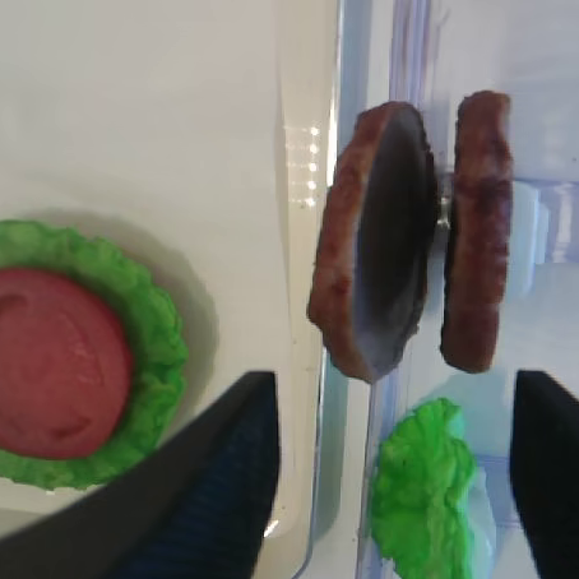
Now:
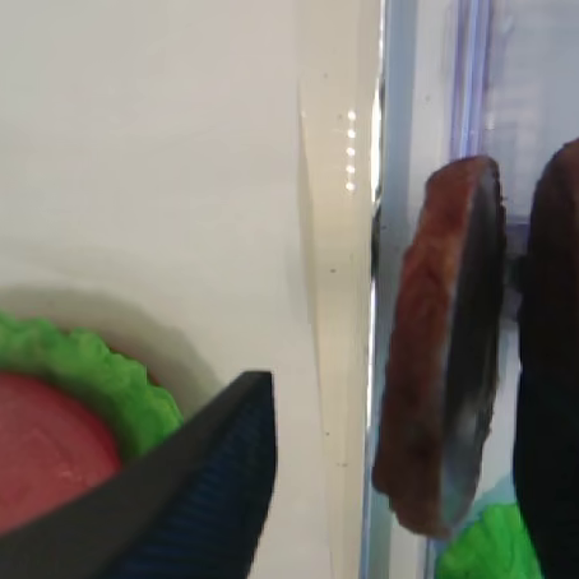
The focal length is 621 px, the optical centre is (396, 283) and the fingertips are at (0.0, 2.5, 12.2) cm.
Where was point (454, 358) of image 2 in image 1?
[367, 230]
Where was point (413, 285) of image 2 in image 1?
[340, 179]
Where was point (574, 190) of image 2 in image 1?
[462, 125]
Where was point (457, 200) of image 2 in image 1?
[375, 123]
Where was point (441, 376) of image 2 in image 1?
[354, 235]
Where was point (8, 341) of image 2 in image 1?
[42, 244]
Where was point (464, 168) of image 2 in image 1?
[386, 106]
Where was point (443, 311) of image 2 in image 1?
[357, 193]
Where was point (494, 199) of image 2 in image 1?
[420, 143]
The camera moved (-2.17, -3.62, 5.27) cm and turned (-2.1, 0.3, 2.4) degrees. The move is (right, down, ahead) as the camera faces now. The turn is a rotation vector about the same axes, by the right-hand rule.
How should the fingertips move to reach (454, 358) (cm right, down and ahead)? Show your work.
In image 1: (367, 230)
Lens distortion: small
Without the rotation = (367, 230) rotated by (2.1, -0.3, -2.4) degrees = (361, 208)
Disparity in y = 208 − 358 = -150 px
Pixels from centre = 208 − 283 = -75 px
Depth = (focal length × move down − pixels from centre × move ahead) / disparity = (621 × (-3.62) − (-75) × 5.27) / (-150) = (-2248.02 − (-395.25)) / (-150) = -1852.77 / (-150) = 12.4 cm
Right of the camera = (x − centre x) × depth / focal length = (454 − 396) × 12.4 / 621 = 1.2 cm
Down from the camera = (y − centre y) × depth / focal length = (358 − 283) × 12.4 / 621 = 1.5 cm
From the fingertips = (right, down, depth) − fingertips = (1.2, 1.5, 12.4) − (0.0, 2.5, 12.2) = (1.2, -1.0, 0.2) cm
Between the fingers? maybe
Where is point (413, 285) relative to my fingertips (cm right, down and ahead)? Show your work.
In image 1: (340, 179)
Lens distortion: small
Without the rotation = (340, 179) rotated by (2.1, -0.3, -2.4) degrees = (332, 158)
Disparity in y = 158 − 285 = -127 px
Pixels from centre = 158 − 283 = -125 px
Depth = (focal length × move down − pixels from centre × move ahead) / disparity = (621 × (-3.62) − (-125) × 5.27) / (-127) = (-2248.02 − (-658.75)) / (-127) = -1589.27 / (-127) = 12.5 cm
Right of the camera = (x − centre x) × depth / focal length = (413 − 396) × 12.5 / 621 = 0.3 cm
Down from the camera = (y − centre y) × depth / focal length = (285 − 283) × 12.5 / 621 = 0.0 cm
From the fingertips = (right, down, depth) − fingertips = (0.3, 0.0, 12.5) − (0.0, 2.5, 12.2) = (0.3, -2.5, 0.3) cm
Between the fingers? no
